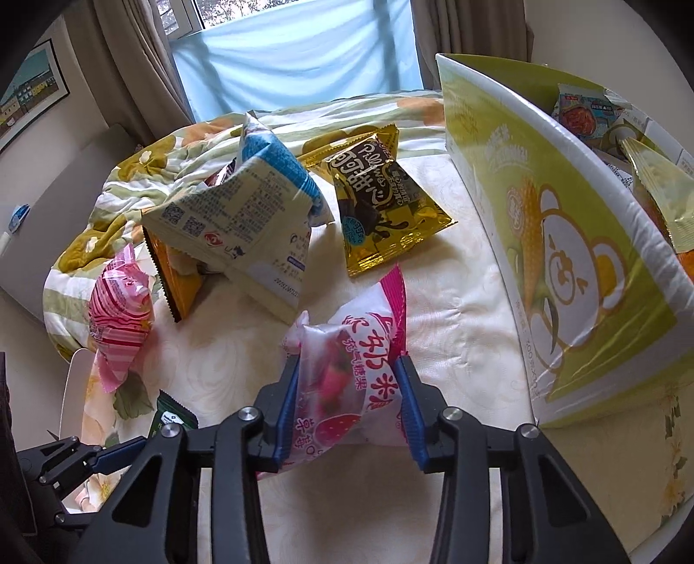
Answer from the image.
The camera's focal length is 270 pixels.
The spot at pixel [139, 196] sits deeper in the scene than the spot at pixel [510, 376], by 618 mm.
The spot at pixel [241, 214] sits 125 mm from the camera.
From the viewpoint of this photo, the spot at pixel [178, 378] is 171 mm away.
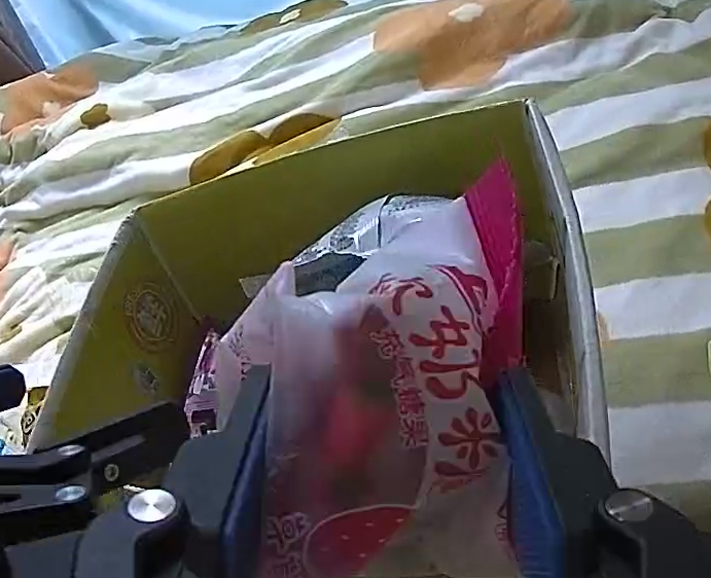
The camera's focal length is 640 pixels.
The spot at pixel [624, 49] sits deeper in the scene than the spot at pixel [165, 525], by 673 mm.
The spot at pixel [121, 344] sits 344 mm from the camera.
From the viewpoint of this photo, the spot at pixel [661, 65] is 706 mm away.
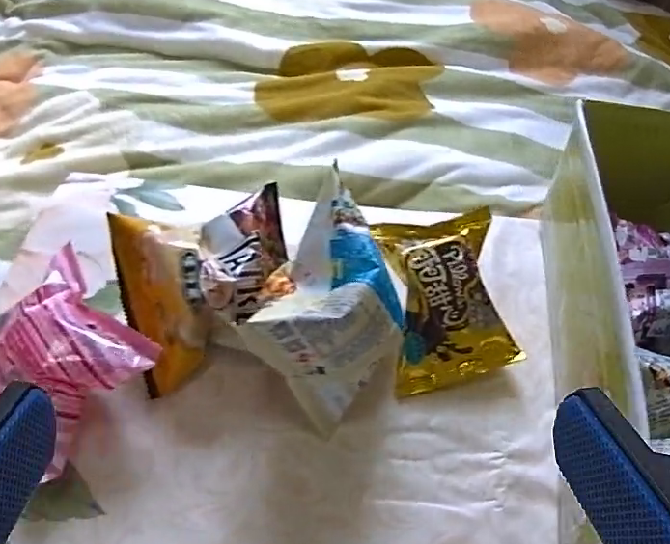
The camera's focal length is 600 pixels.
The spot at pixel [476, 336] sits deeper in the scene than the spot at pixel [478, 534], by 56 mm.
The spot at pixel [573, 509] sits 307 mm from the camera.
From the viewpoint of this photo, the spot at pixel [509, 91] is 888 mm away.
